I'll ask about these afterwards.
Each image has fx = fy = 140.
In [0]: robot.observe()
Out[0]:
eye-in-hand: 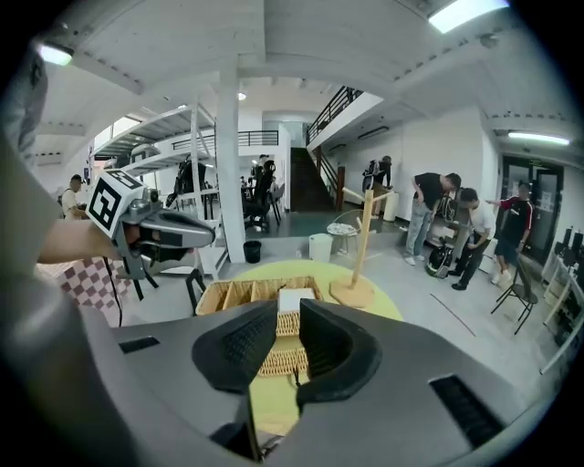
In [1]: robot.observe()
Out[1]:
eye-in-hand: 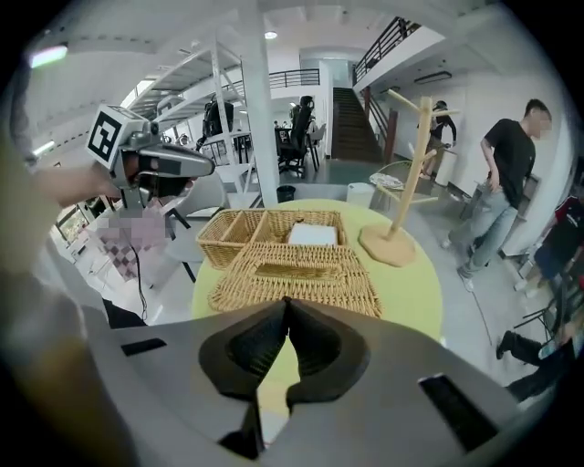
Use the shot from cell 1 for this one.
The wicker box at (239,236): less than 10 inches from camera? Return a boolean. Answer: False
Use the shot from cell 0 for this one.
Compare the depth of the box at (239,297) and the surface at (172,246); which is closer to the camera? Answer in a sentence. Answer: When the box at (239,297) and the surface at (172,246) are compared by distance to the camera, the closer is the surface at (172,246).
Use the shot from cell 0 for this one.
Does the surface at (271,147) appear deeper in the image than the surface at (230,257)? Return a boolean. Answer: True
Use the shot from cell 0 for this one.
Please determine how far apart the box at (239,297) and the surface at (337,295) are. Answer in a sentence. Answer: The estimated distance from the surface at (337,295) to the box at (239,297) is 12.3 inches.
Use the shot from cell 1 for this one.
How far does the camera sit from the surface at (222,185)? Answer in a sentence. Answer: Judging by eye, the surface at (222,185) is 33.6 inches from the camera.
